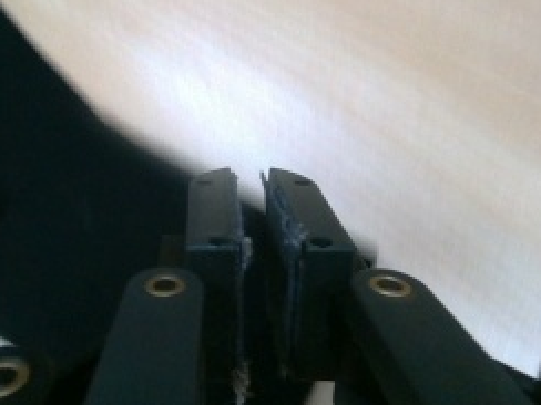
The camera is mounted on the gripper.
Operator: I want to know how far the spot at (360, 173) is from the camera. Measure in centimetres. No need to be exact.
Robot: around 16 centimetres
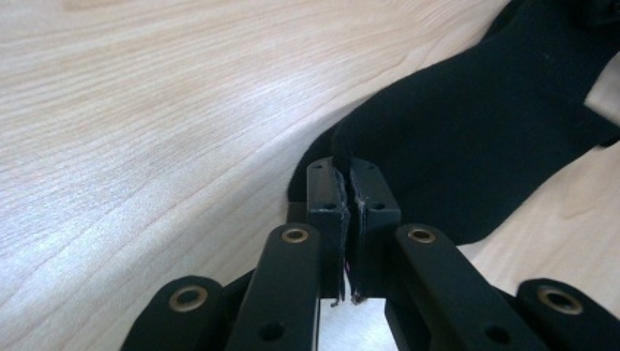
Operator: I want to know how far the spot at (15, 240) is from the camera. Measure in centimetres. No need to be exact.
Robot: around 10 centimetres
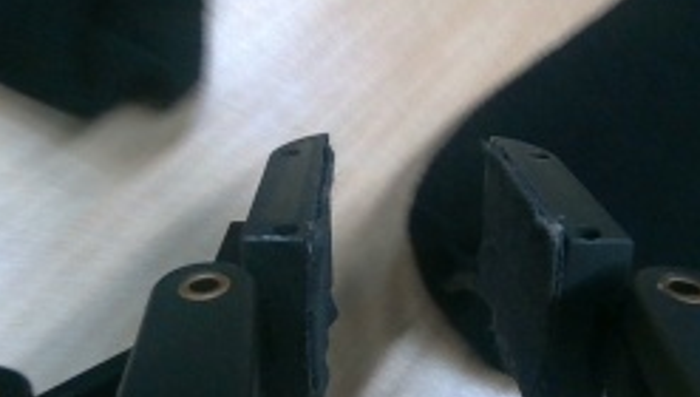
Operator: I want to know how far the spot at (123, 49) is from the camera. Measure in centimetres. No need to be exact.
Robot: around 11 centimetres
